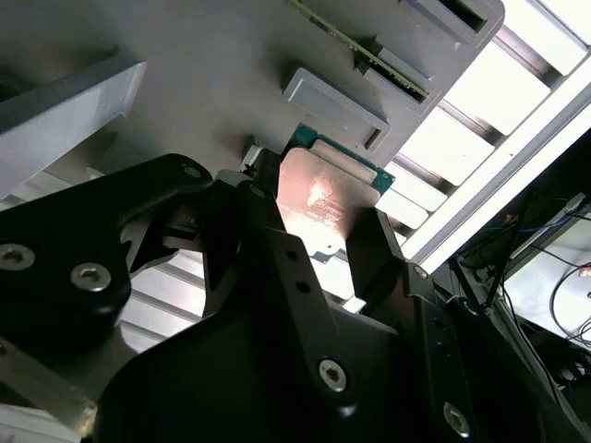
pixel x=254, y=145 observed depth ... 7.9 in
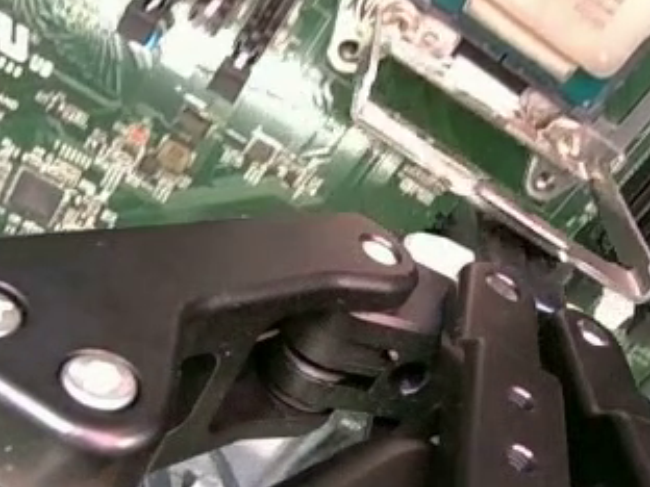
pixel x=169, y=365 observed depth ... 3.1 in
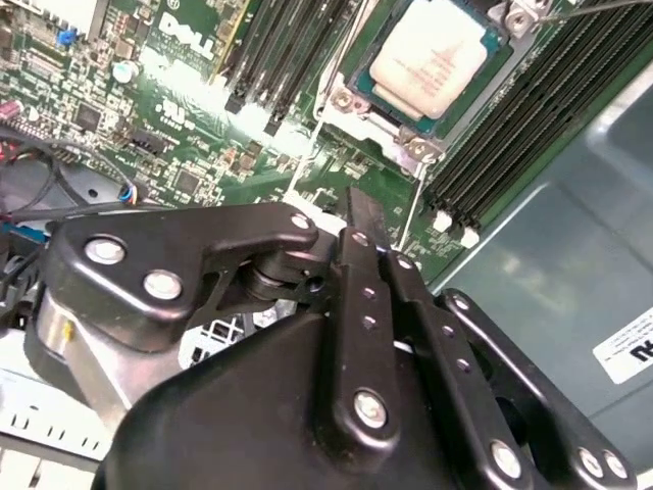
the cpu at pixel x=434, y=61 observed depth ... 7.3 in
